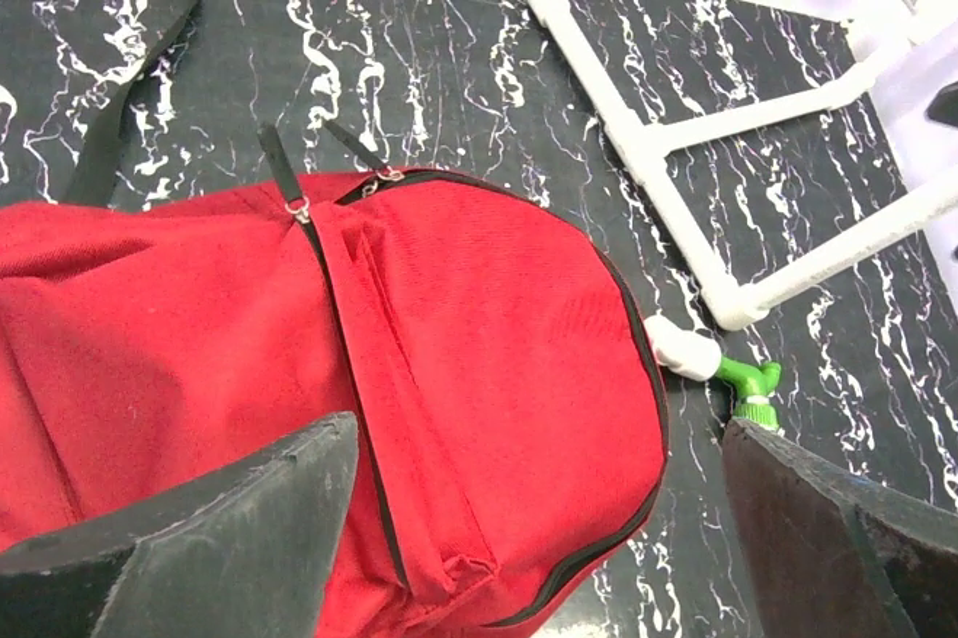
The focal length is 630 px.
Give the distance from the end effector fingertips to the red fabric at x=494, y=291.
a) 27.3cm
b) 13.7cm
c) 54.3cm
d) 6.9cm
a) 27.3cm

